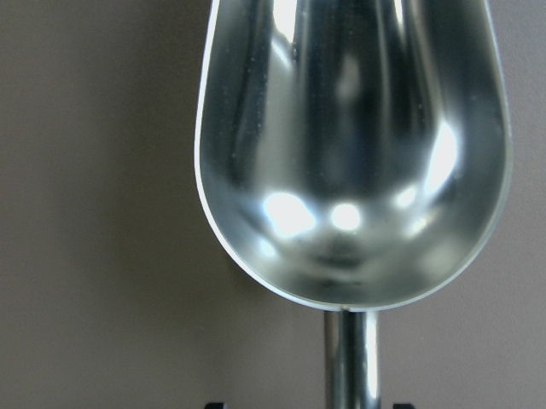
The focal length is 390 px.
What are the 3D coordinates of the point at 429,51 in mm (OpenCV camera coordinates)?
(53, -52, 134)

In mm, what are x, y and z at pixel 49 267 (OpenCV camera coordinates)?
(-96, 28, 168)

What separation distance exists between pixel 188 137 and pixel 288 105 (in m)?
0.045

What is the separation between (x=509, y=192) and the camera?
0.165 metres

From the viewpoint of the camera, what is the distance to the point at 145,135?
15.7cm

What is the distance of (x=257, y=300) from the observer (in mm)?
173

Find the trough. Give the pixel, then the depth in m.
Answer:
[349,145], 0.139 m

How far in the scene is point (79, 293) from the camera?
6.70 inches

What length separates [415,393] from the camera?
0.184m

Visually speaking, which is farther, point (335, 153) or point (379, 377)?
point (379, 377)

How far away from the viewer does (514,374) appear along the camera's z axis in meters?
0.183

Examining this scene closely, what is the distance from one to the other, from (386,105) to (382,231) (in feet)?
0.146

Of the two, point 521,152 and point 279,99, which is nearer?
point 279,99

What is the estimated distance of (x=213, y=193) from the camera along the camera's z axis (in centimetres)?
12.4

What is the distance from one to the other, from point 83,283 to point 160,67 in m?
0.096

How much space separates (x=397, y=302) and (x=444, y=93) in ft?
0.239

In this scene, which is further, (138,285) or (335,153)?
(138,285)

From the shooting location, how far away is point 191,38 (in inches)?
5.92
